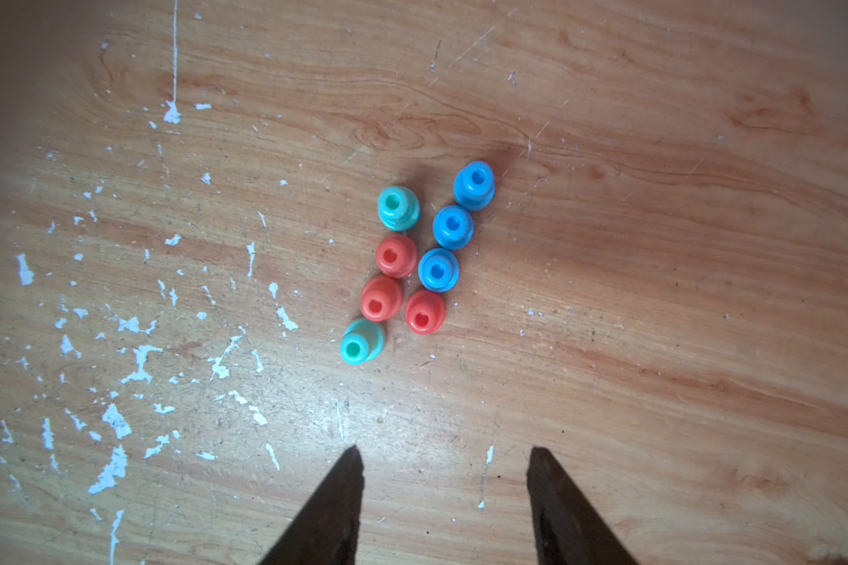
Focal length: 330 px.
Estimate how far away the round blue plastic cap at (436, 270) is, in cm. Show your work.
Actual size ≈ 2.3 cm
Opposite edges: (418, 270), (458, 270)
Apparent size = 458 - 418 = 40 px
Depth = focal length * actual size / apparent size = 330 * 2.3 / 40 = 19.0 cm
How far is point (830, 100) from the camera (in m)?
0.215
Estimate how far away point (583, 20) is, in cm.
21.2
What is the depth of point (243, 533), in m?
0.229
